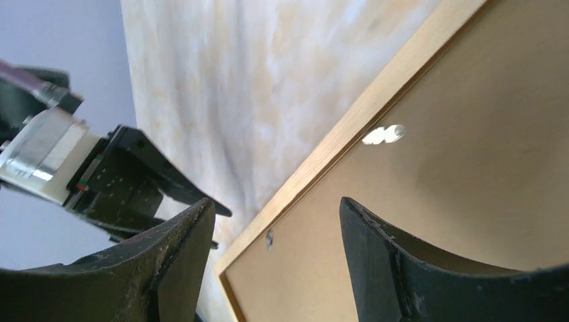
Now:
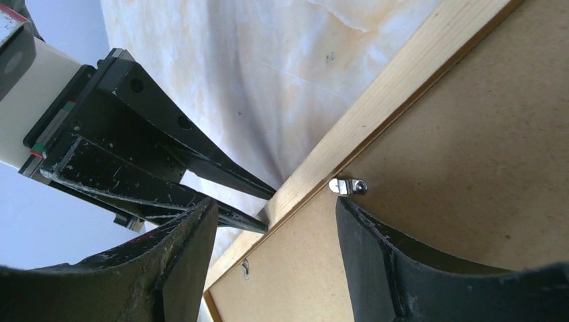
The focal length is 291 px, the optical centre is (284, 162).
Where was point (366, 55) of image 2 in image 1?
[410, 19]
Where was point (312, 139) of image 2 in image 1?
[350, 103]
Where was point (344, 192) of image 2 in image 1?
[384, 143]
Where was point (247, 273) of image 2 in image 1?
[271, 244]
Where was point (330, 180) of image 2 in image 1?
[370, 134]
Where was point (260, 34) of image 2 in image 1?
[302, 11]
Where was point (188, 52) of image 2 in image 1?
[220, 35]
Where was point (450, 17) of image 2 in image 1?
out of view
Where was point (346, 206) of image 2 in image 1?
on the gripper
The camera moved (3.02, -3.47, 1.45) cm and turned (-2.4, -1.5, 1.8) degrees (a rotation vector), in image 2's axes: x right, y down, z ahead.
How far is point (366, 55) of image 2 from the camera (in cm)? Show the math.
In image 1: (410, 19)
Lens distortion: small
Without the rotation = (410, 19) rotated by (2.4, 1.5, -1.8) degrees = (417, -2)
Disparity in y = -2 − 55 = -57 px
Pixels from centre = -2 − 162 = -164 px
Depth = (focal length × move down − pixels from centre × move ahead) ÷ disparity = (291 × (-3.47) − (-164) × 1.45) ÷ (-57) = (-1009.77 − (-237.8)) ÷ (-57) = -771.97 ÷ (-57) = 13.5 cm
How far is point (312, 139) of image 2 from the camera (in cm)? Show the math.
In image 1: (350, 103)
Lens distortion: small
Without the rotation = (350, 103) rotated by (2.4, 1.5, -1.8) degrees = (357, 88)
Disparity in y = 88 − 139 = -51 px
Pixels from centre = 88 − 162 = -74 px
Depth = (focal length × move down − pixels from centre × move ahead) ÷ disparity = (291 × (-3.47) − (-74) × 1.45) ÷ (-51) = (-1009.77 − (-107.3)) ÷ (-51) = -902.47 ÷ (-51) = 17.7 cm
